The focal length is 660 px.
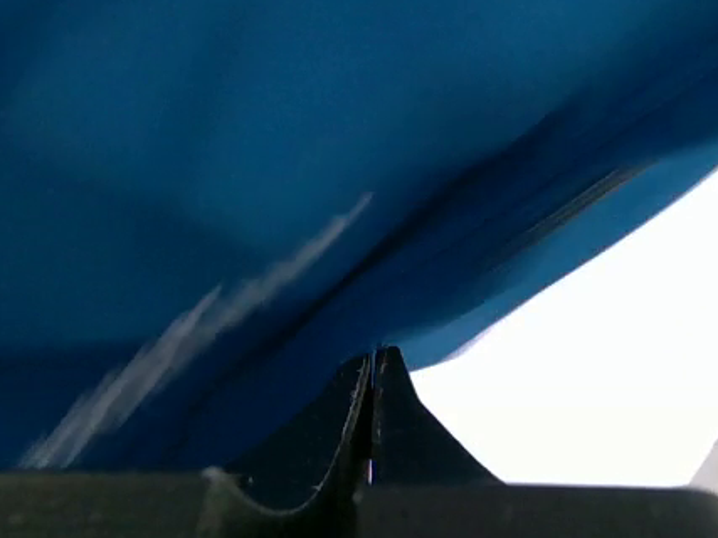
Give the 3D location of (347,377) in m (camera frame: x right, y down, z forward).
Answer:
(-0.002, 0.020, 0.120)

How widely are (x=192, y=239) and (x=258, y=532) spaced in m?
0.124

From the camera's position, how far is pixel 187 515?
33 mm

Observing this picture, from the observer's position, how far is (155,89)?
0.486ft

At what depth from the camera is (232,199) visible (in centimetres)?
16.0

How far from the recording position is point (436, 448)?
0.087 meters

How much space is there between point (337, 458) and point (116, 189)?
95 mm

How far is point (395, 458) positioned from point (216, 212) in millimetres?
94

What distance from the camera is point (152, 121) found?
0.150 meters

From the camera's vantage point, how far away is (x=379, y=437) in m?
0.091

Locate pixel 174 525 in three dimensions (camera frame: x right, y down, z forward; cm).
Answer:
(-0.9, 1.3, 3.2)

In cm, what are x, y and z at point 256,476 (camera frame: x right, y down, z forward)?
(-1.2, 2.4, 7.7)

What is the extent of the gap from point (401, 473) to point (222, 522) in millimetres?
44

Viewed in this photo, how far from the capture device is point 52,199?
149 millimetres

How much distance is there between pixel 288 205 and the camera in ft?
0.545

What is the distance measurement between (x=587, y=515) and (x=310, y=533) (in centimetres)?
2.1

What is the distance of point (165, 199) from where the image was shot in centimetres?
15.5
